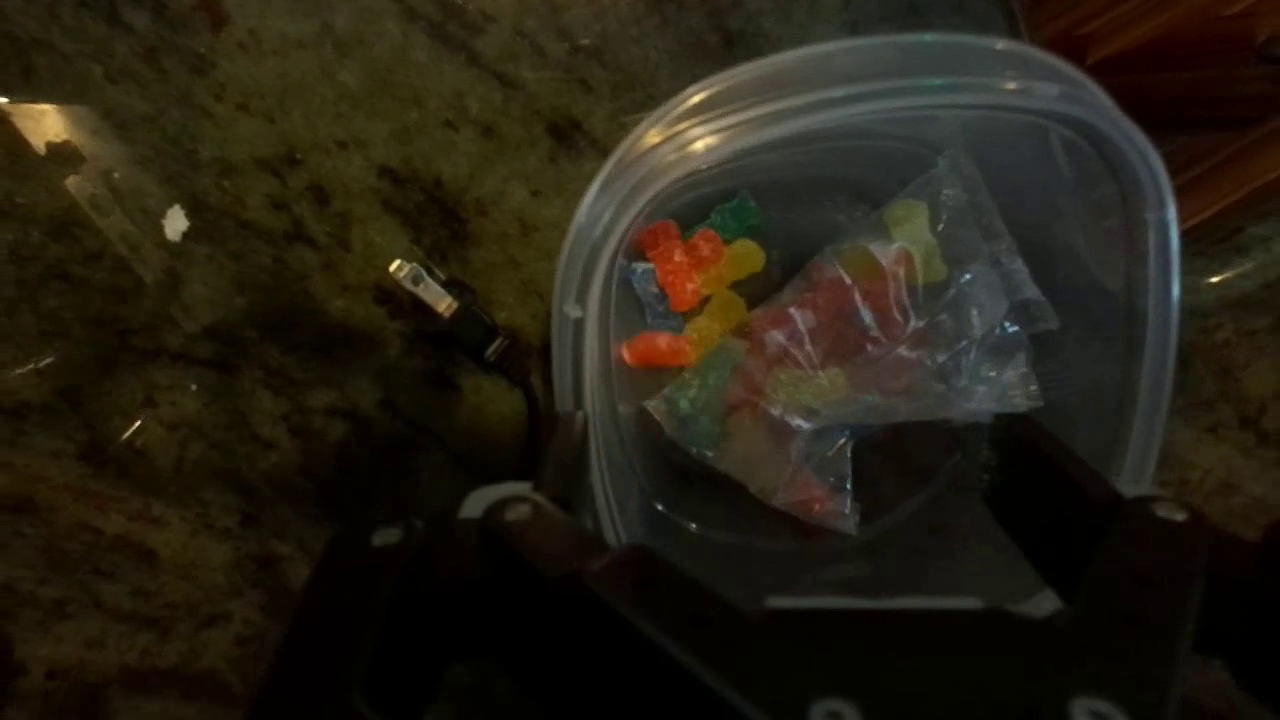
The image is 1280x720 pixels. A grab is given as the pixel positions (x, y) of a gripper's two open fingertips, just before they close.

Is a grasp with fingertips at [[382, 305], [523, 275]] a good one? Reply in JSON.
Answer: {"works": true}

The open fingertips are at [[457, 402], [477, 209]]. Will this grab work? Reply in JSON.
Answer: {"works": true}

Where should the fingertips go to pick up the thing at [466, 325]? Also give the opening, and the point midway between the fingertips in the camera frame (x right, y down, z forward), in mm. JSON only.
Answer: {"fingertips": [[418, 333], [507, 273]], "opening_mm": 36, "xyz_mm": [-60, -19, 240]}

